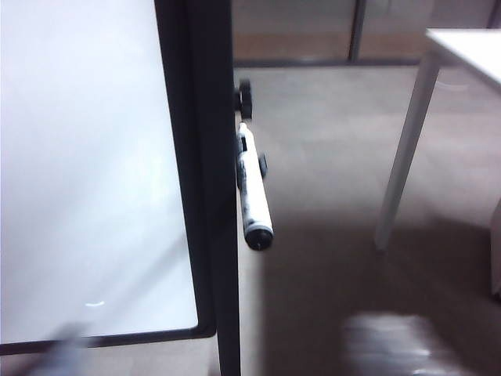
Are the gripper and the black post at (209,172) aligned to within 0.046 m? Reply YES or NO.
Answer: YES
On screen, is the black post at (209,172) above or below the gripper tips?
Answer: The black post at (209,172) appears above the gripper tips in the image.
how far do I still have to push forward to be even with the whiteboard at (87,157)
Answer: The forward offset of the whiteboard at (87,157) from the gripper's fingertips along the gripper's pointing direction is 0.140 m.
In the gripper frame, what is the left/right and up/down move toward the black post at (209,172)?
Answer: In the gripper's frame, pointing the fingers straight at the black post at (209,172) calls for a shift of 0.021 m to the left and 0.023 m down.
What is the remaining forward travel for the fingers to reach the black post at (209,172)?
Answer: The axial distance from the jaws to the black post at (209,172) is 0.124 m.
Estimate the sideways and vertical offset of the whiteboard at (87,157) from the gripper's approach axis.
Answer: To line the gripper up with the whiteboard at (87,157) in its own frame, it should move 0.101 m to the left and 0.022 m down.
